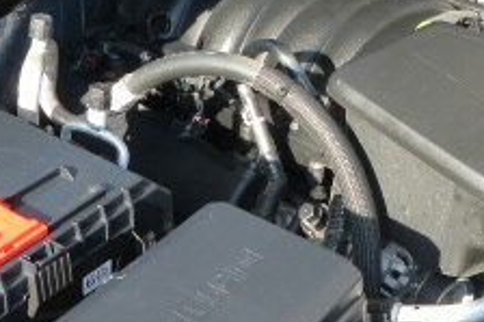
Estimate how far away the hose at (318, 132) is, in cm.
96.1
